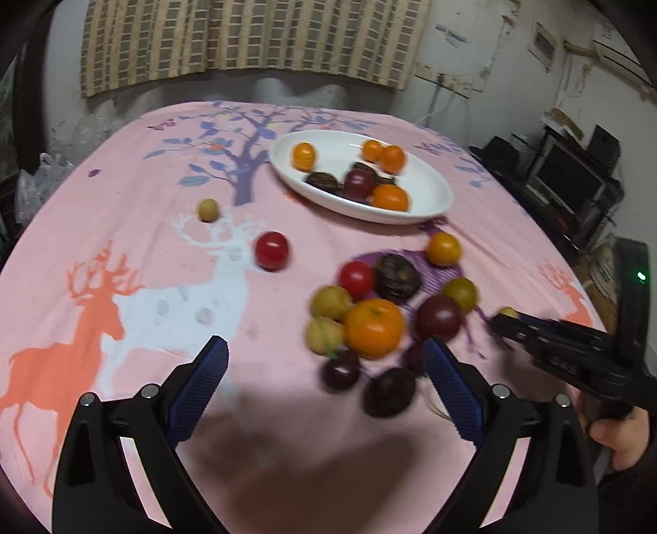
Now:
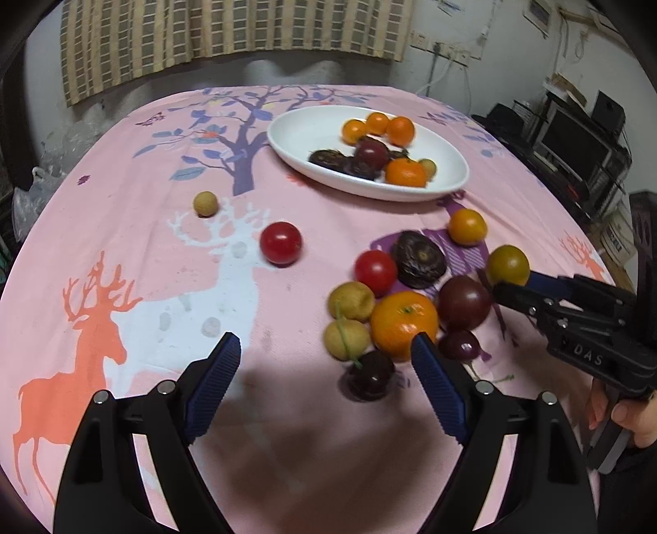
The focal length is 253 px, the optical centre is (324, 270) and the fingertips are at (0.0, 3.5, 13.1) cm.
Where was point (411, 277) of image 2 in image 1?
[388, 291]
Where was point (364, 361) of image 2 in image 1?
[340, 356]
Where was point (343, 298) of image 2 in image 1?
[322, 300]
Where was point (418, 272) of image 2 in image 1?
[395, 287]
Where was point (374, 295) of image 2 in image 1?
[351, 299]
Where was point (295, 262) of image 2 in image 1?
[283, 268]
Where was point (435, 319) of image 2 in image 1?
[402, 324]
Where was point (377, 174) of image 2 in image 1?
[365, 197]
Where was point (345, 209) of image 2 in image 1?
[332, 227]
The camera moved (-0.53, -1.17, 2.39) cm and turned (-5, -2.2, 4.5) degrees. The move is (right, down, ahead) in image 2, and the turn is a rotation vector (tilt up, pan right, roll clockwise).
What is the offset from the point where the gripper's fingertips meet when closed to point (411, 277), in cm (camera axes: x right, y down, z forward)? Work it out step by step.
Match in image 1: (388, 291)
Lens distortion: too large to triangulate
Depth by eye ≈ 17.4 cm
Right of the camera ≈ 6.2 cm
Down from the camera ≈ 0.5 cm
Offset = (right, down, depth) - fingertips = (6.2, 0.5, 17.4) - (0.0, 3.5, 13.1) = (6.2, -3.0, 4.3) cm
Between the fingers? no
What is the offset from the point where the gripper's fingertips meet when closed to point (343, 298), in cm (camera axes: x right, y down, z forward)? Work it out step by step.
Match in image 1: (322, 300)
Lens distortion: small
With the camera's turn undone = (322, 300) rotated by (5, 2.2, -4.5) degrees = (333, 277)
Shift in y = 277 - 298 = -21 px
Pixels from centre = 277 - 270 = 7 px
Depth = (focal length · move down - pixels from centre · move ahead) / shift = (253 · (-1.17) - 7 · 2.39) / (-21) = (-296.01 - 16.73) / (-21) = -312.74 / (-21) = 14.9 cm
Right of the camera = (x - centre x) · depth / focal length = (343 - 324) · 14.9 / 253 = 1.1 cm
Down from the camera = (y - centre y) · depth / focal length = (298 - 270) · 14.9 / 253 = 1.6 cm
Offset = (right, down, depth) - fingertips = (1.1, 1.6, 14.9) - (0.0, 3.5, 13.1) = (1.1, -1.9, 1.8) cm
Between the fingers? no
